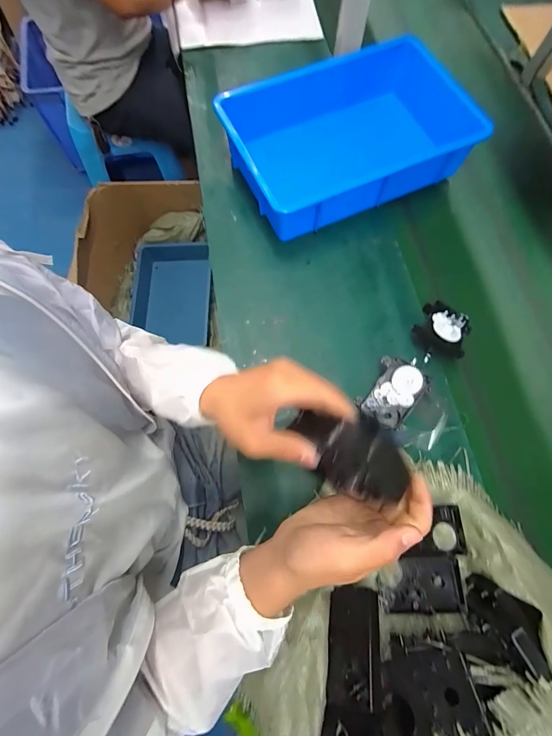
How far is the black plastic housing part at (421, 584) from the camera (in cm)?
38.9
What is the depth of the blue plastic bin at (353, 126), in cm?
55.3
